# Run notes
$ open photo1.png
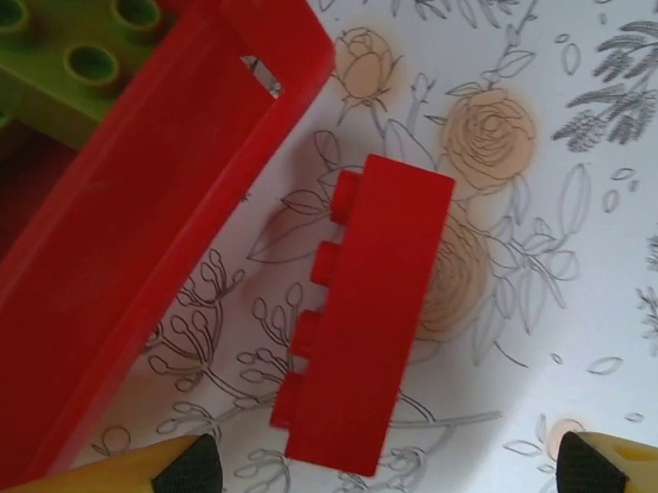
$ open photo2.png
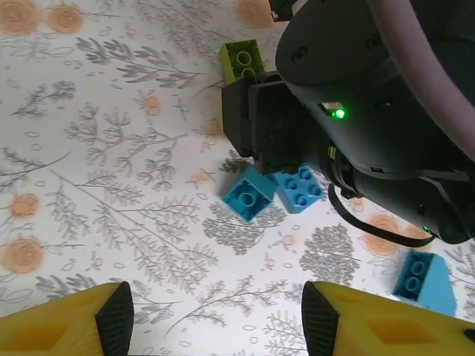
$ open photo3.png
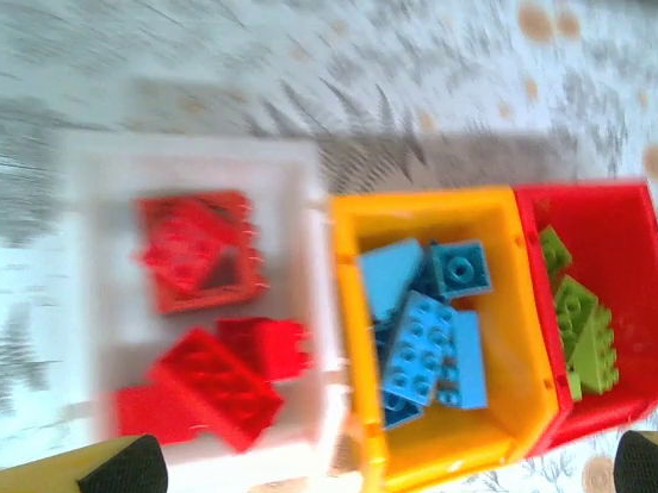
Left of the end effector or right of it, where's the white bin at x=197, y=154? I'd say left.
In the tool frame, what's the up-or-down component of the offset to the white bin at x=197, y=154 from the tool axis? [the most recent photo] Approximately 1.2 inches up.
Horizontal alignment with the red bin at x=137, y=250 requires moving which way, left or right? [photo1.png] Pretty sure it's left.
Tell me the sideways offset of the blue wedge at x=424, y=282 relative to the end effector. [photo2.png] It's 7.3 inches right.
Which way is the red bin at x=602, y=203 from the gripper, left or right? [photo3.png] I'm going with right.
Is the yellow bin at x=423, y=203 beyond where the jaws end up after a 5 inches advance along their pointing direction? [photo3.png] yes
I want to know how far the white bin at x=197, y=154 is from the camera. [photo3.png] Roughly 9.0 inches.
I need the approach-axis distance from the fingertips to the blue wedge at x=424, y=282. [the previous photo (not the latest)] 6.1 inches ahead.
